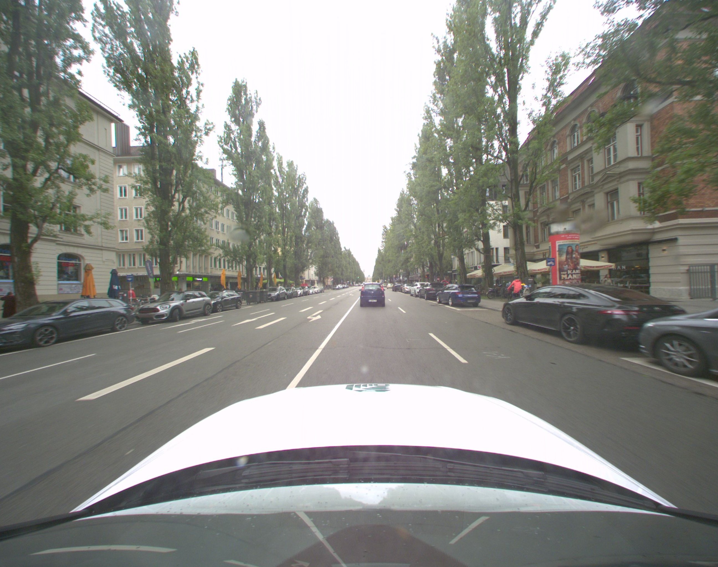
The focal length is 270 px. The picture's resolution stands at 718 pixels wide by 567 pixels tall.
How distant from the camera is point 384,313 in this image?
1360cm

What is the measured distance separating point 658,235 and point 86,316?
94.6ft

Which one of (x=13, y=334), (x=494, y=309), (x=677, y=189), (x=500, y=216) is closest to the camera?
(x=677, y=189)

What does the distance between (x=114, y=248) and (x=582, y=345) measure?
34.0 m

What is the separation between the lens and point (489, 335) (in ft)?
25.3

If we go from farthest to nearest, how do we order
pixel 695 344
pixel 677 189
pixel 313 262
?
pixel 313 262, pixel 677 189, pixel 695 344

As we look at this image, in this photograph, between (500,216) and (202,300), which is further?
(500,216)

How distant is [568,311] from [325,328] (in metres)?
6.94

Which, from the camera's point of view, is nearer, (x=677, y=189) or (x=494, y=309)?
(x=677, y=189)

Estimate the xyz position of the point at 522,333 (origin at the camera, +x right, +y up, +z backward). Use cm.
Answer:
(461, -148, -783)

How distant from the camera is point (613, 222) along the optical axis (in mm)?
17682

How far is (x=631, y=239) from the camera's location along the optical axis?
16662 millimetres

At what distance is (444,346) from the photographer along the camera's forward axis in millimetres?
6315

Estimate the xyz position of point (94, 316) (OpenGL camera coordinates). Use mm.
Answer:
(-10029, -1266, -9979)

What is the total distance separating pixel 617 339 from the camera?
579cm

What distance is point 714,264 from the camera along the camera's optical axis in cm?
1384

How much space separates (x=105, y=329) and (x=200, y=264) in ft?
98.1

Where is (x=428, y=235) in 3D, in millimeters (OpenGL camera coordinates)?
(9336, 6677, -39175)

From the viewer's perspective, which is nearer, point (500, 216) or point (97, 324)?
point (97, 324)

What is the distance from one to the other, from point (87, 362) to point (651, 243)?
26482mm

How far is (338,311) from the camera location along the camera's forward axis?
14658mm

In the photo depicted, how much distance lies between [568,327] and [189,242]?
81.7 ft

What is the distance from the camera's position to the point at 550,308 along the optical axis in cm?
730
